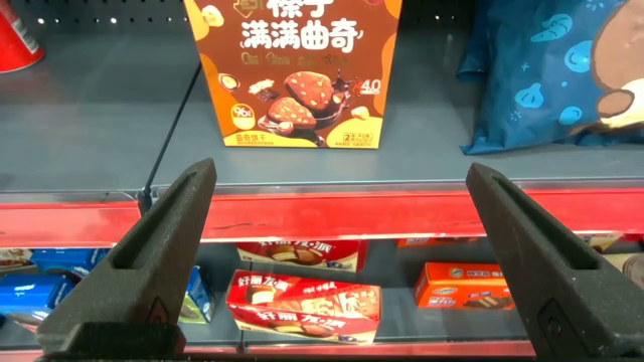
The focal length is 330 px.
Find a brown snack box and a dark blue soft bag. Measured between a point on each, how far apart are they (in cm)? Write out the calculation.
Brown snack box: at (296, 54), depth ≈ 22.2 cm
Dark blue soft bag: at (565, 94), depth ≈ 23.5 cm
Difference across the image ≈ 19.4 cm
Depth difference = 23.5 − 22.2 = 1.3 cm
Distance = √(difference across the image² + depth difference²) = √(19.4² + 1.3²) = 19.4 cm
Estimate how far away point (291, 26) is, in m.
0.21
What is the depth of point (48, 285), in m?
0.49
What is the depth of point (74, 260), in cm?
51.5
